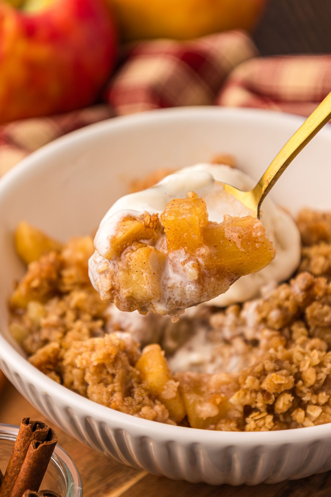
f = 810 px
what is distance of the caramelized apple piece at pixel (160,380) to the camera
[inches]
The camera is 10 in from the caramelized apple piece at pixel (160,380).
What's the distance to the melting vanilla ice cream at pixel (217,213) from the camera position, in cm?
28 cm from the camera.
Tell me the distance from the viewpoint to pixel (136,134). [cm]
Looks like 37 cm.
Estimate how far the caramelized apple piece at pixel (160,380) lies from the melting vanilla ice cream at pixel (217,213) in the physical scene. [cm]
About 6 cm.
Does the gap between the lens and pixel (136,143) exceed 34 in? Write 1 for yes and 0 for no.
0
